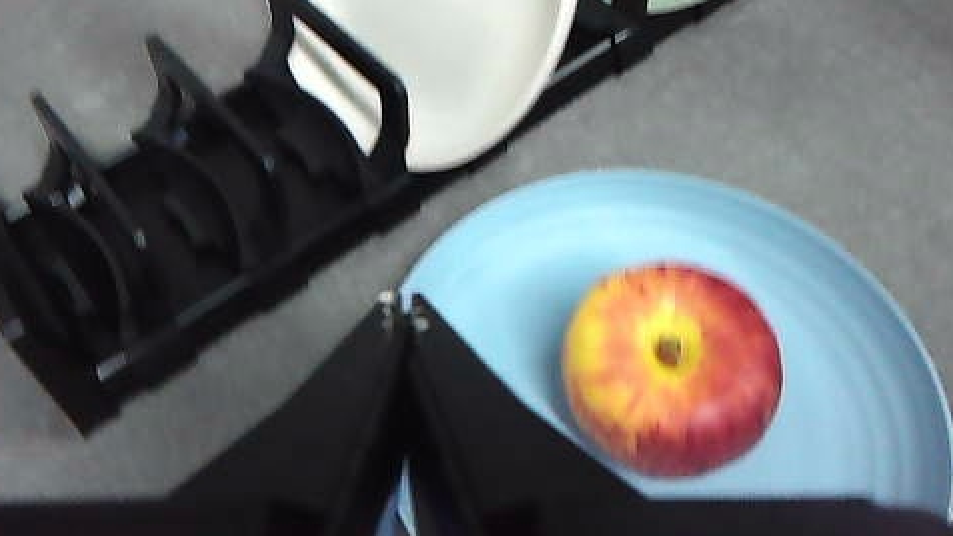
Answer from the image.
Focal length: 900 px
### Looking at the picture, what's the actual width of the apple at (670, 359)? (Unit: centimetres)
roughly 7 cm

### Could you estimate how far the rack at (74, 285) is from the camera? (Unit: centimetres)
roughly 39 cm

### I want to know how far the apple at (670, 359) is from the camera. (Unit: centimetres)
roughly 30 cm

